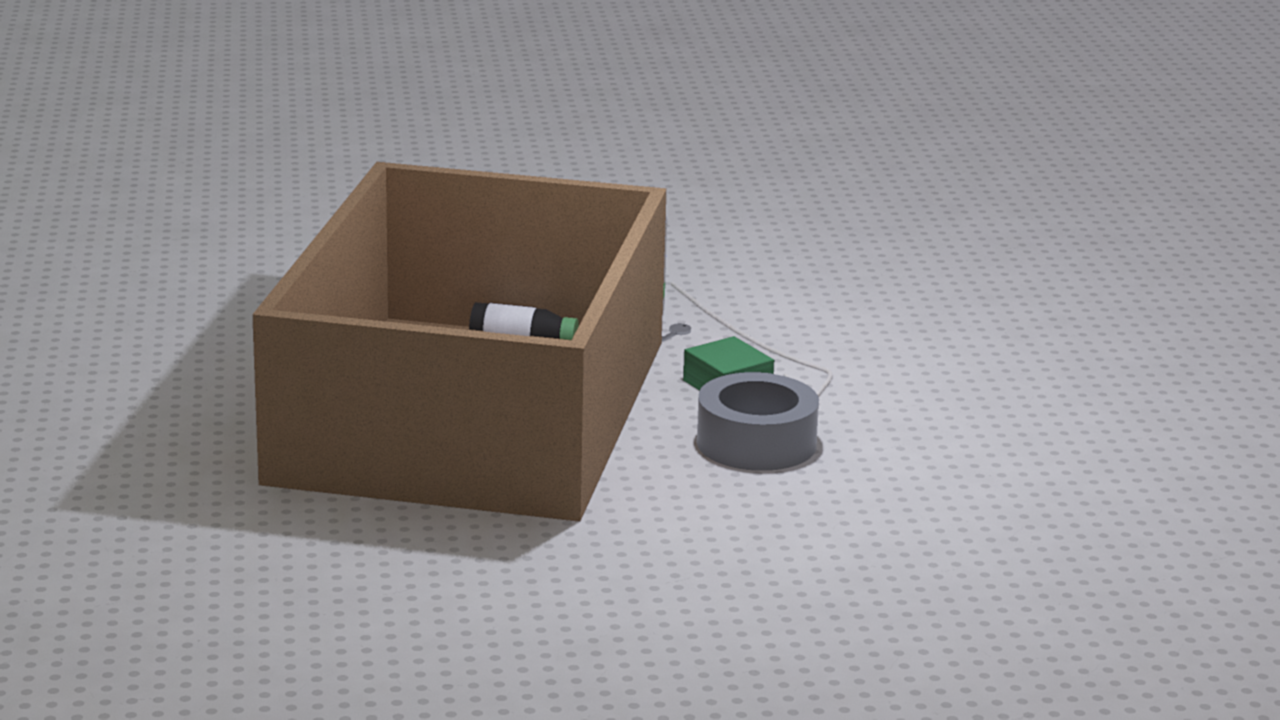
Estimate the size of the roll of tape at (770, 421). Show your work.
Actual span ≈ 11.2 cm
Edges: (697, 418), (817, 424)
Span in the image = sqrt((817 - 697)^2 + (424 - 418)^2) = 120 px
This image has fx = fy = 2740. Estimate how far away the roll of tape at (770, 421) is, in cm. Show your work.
Depth = focal length * actual span / span in the image = 2740 * 11.2 / 120 = 255.7 cm
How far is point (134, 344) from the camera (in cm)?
276.9
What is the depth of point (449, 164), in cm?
326.2
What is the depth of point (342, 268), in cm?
264.7
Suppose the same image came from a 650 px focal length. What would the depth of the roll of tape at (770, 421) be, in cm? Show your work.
Depth = focal length * actual span / span in the image = 650 * 11.2 / 120 = 60.7 cm
